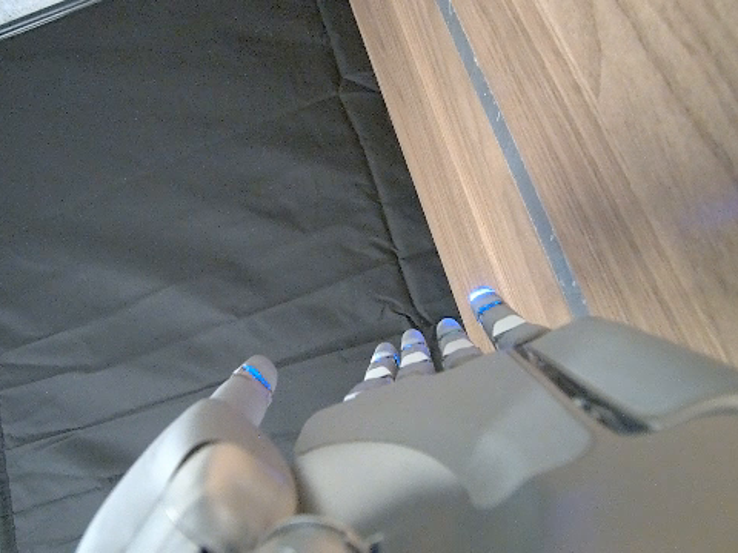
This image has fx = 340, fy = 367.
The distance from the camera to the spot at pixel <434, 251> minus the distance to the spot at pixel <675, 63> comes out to sixteen inches.
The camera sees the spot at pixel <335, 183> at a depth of twenty-three inches.
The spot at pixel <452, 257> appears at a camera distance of eighteen inches.
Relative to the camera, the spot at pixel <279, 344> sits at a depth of twenty-one inches.
